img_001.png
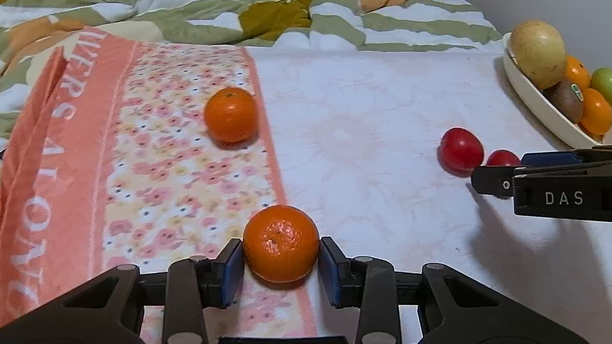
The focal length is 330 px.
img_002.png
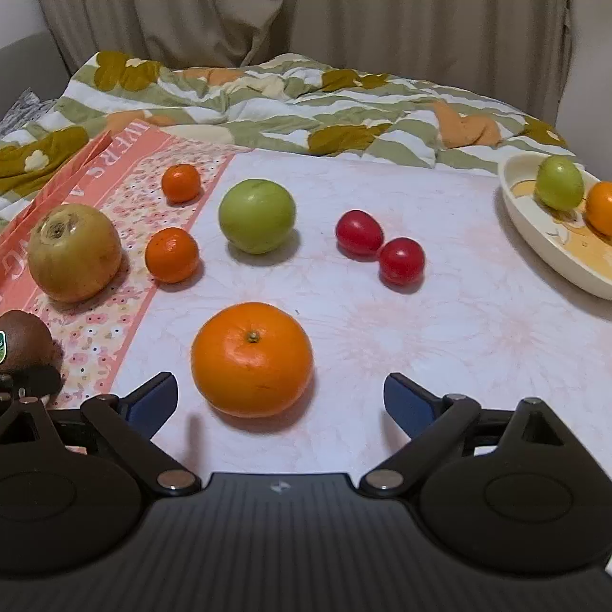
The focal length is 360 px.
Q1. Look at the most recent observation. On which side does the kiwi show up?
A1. Left

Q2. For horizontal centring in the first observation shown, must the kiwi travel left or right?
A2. Left

